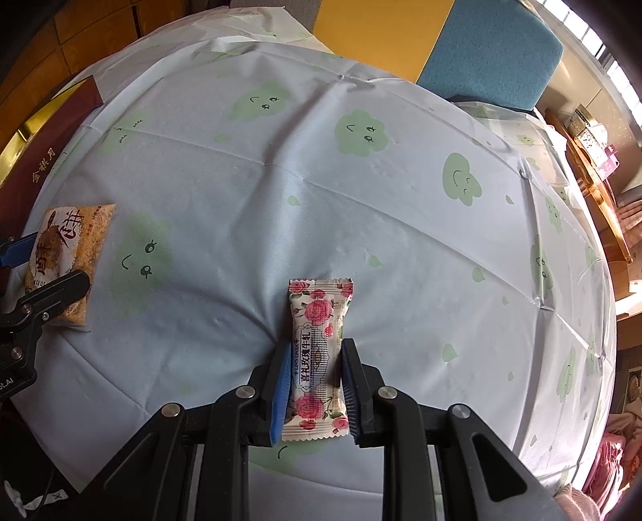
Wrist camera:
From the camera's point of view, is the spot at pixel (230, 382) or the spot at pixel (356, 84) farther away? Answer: The spot at pixel (356, 84).
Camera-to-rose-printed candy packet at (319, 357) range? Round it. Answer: 0.11 meters.
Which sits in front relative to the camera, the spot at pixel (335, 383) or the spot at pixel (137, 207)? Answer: The spot at pixel (335, 383).
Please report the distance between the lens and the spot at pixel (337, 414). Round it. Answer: 0.10 meters.
